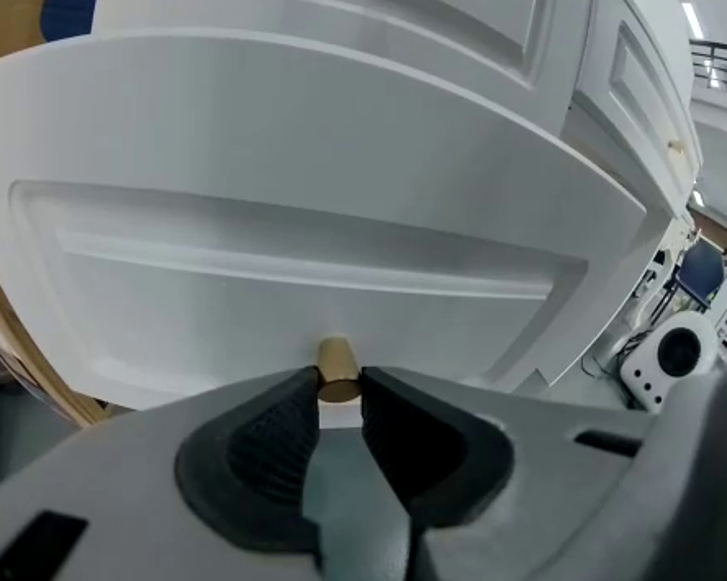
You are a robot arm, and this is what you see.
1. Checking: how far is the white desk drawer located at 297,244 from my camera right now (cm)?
10.4
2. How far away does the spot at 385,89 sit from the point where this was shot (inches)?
2.9
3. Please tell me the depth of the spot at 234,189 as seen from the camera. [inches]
3.3
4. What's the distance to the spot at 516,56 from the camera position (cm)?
12.6
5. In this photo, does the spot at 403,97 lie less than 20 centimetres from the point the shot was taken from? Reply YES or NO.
YES
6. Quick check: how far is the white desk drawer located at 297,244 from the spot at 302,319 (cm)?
4.0
